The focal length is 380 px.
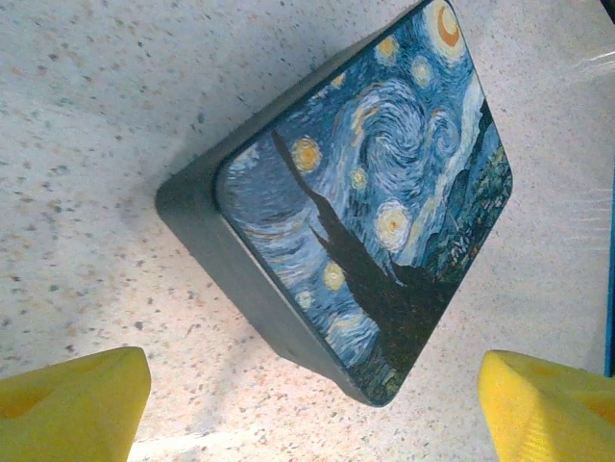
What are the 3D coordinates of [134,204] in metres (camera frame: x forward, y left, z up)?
(0.171, 0.080, 0.012)

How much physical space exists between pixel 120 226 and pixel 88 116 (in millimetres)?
49

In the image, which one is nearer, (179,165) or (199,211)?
(199,211)

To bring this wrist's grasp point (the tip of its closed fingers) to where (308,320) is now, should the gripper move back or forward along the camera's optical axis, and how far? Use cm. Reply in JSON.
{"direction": "forward", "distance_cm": 4.6}

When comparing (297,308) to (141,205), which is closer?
(297,308)

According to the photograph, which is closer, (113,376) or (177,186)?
(113,376)

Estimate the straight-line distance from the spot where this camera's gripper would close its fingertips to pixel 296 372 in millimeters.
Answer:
144

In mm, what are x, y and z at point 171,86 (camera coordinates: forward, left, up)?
(181, 66, 70)

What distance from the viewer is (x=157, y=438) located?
0.177 m

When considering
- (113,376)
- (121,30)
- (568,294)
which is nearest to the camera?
(113,376)

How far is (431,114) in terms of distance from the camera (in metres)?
0.184

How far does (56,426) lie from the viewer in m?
0.061

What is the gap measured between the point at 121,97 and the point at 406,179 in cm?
13.5

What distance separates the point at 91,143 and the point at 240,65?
0.089 m

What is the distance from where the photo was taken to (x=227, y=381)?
7.85 inches

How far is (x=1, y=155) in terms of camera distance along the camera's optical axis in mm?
142

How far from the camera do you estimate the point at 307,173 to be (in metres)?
0.138

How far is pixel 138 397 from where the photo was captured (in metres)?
0.089

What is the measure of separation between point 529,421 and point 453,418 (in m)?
0.301

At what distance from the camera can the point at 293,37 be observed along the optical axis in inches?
8.88

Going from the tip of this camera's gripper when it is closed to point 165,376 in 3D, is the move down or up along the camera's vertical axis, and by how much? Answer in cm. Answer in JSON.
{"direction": "down", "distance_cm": 3.6}

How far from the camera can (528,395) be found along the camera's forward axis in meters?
0.074

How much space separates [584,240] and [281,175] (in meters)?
0.583

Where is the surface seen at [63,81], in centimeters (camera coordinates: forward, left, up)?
(15.4, 10.2, 6.2)

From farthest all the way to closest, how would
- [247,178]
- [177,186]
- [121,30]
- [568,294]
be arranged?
[568,294]
[121,30]
[177,186]
[247,178]

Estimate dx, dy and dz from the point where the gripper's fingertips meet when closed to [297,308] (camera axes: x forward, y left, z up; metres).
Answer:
(0.043, 0.005, 0.006)

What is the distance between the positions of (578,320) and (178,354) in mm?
569
